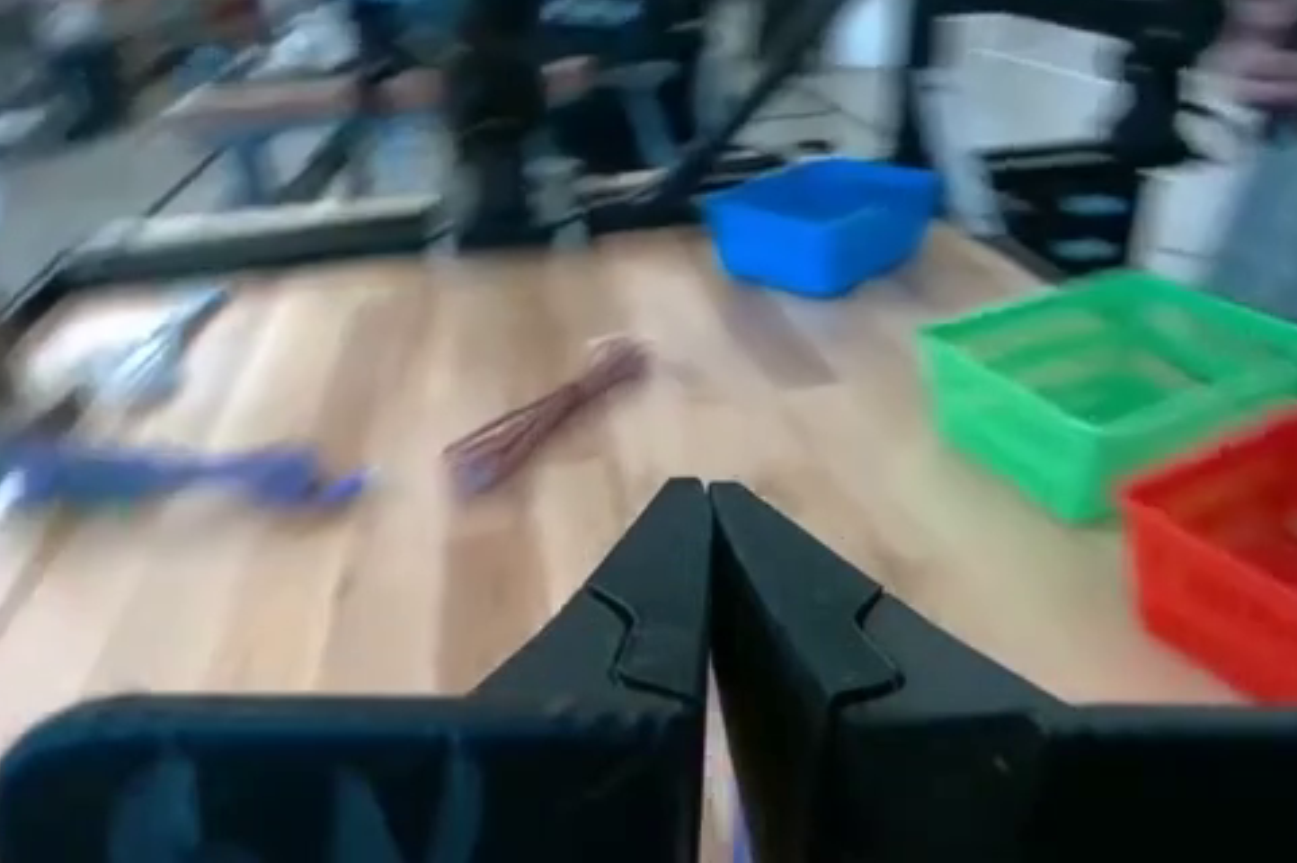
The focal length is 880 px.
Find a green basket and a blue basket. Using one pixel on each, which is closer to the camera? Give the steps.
Green basket: at (1096, 376), depth ≈ 47.6 cm
Blue basket: at (856, 241), depth ≈ 59.9 cm
Depths: 47.6 < 59.9
Answer: green basket
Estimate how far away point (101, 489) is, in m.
0.426
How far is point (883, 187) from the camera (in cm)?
68.8
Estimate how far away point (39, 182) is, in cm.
413.4
